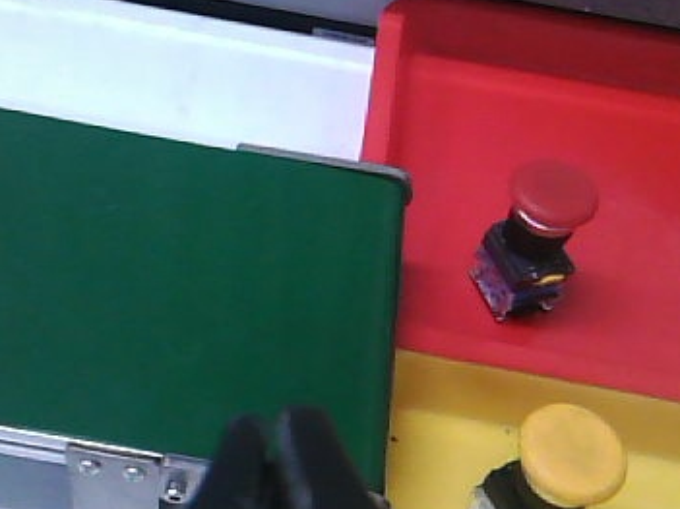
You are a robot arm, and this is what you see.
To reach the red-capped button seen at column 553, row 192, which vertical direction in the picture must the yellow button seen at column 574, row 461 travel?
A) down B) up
B
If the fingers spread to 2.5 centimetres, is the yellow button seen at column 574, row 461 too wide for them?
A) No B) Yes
B
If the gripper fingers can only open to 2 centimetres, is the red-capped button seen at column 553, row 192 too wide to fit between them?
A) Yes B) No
A
